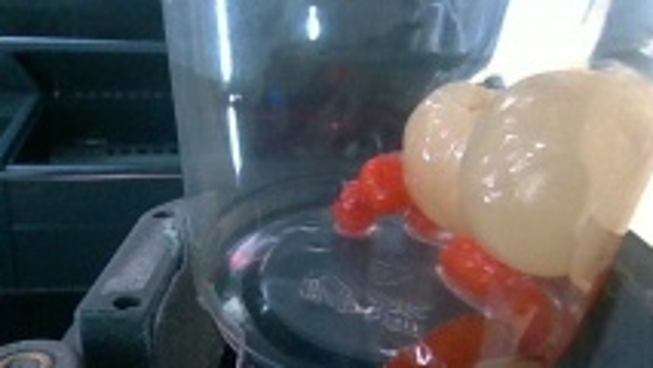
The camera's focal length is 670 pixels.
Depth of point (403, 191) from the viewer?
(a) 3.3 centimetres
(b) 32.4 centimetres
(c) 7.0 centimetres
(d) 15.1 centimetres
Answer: c
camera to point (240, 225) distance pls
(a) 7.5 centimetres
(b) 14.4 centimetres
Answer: a
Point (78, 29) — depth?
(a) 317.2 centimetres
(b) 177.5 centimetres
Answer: b
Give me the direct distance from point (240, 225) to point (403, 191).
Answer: 1.9 centimetres.
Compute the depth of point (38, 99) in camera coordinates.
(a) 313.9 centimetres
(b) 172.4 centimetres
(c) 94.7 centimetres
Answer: b
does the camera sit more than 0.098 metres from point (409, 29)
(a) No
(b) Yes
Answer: a
